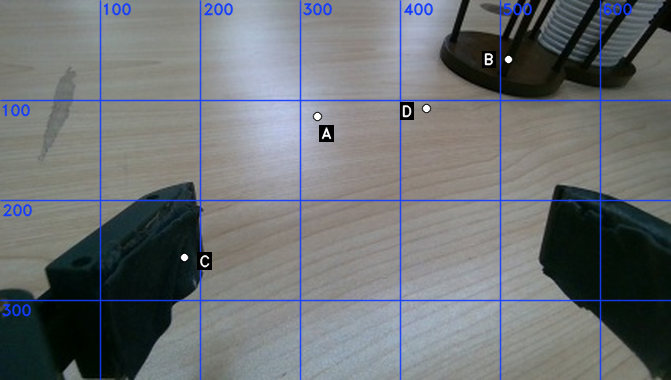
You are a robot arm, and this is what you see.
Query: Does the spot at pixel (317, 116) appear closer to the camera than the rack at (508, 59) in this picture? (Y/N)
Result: Y.
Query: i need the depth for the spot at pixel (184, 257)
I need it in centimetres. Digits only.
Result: 7.9
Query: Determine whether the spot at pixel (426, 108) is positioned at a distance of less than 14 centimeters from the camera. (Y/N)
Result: N.
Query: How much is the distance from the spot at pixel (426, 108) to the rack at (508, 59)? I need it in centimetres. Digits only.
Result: 8.5
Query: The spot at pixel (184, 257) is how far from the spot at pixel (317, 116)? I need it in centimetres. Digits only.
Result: 15.2
